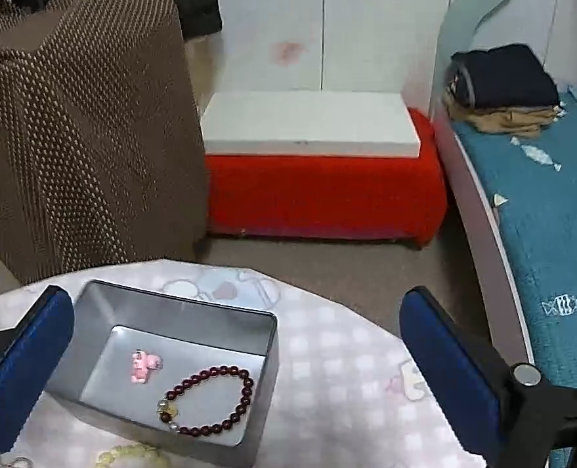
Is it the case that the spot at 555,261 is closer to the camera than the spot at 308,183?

Yes.

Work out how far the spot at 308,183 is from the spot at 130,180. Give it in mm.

Approximately 539 millimeters.

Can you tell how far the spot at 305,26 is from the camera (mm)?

Approximately 1130 millimeters.

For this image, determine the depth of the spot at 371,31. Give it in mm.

Approximately 1127 millimeters.

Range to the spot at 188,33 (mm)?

Approximately 942 millimeters.

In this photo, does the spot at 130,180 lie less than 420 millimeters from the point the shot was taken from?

No.

